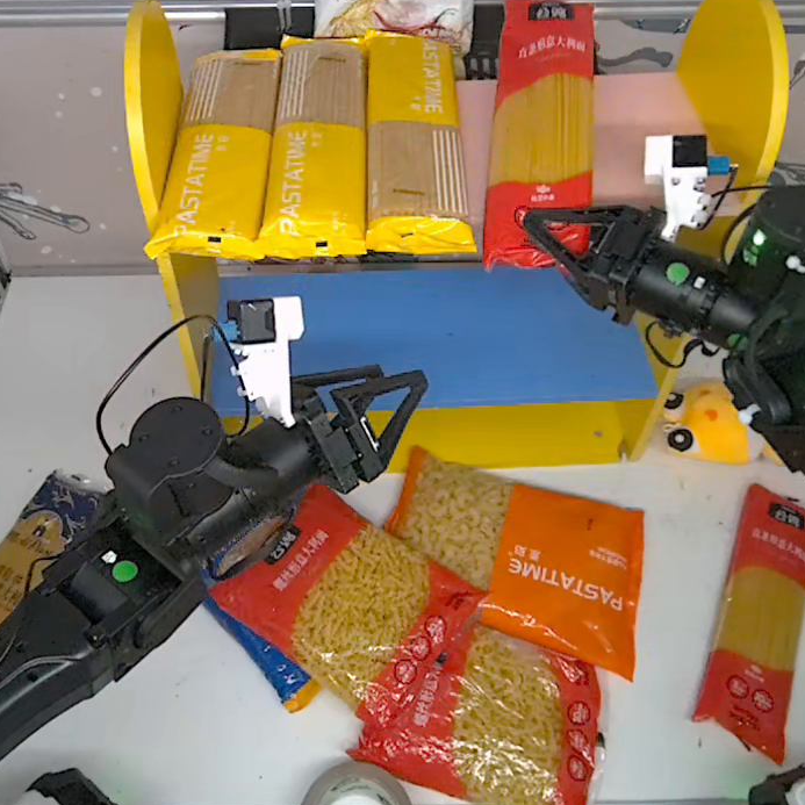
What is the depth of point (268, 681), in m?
0.84
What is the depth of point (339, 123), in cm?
76.6
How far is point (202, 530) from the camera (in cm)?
55.9
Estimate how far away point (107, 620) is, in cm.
50.8
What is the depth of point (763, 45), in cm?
65.7
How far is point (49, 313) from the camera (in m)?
1.24
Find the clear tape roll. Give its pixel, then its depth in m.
(369, 773), 0.764 m
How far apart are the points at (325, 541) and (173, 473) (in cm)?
40.6
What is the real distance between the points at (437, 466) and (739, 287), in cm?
47.7
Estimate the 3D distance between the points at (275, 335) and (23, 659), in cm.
25.3
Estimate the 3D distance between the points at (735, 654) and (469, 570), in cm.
27.6
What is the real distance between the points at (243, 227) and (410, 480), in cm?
43.1
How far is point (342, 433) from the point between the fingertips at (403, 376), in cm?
9.4
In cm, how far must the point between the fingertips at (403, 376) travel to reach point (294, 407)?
10.1
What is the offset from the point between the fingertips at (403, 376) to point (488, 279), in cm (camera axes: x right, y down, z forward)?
6.7, -7.6, 1.3
